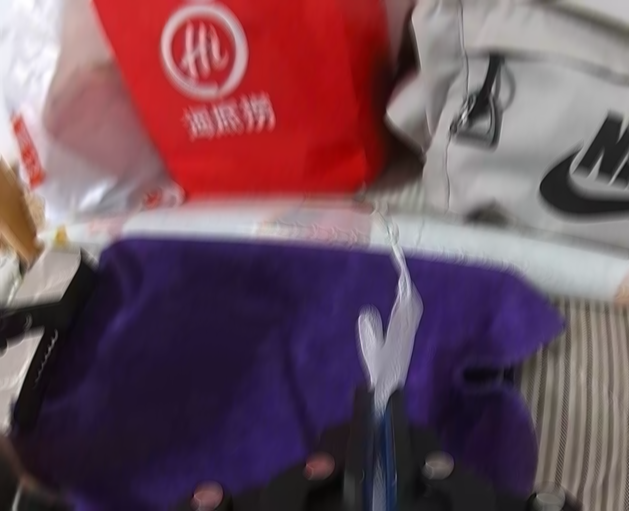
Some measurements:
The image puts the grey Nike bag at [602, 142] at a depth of 15.1 centimeters.
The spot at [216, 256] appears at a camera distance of 26.0 centimeters.
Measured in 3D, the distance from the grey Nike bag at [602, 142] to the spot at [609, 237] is 6.3 centimeters.
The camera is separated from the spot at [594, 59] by 14.0 centimeters.
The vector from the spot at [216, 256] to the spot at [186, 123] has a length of 14.0 centimeters.
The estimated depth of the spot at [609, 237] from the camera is 16.9 centimeters.
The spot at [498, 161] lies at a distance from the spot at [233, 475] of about 24.5 centimeters.
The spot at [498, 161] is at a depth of 19.6 centimeters.
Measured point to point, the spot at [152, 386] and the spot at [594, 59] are 35.9 centimeters apart.
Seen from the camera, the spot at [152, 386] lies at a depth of 22.5 centimeters.
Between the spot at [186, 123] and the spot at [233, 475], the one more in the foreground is the spot at [233, 475].
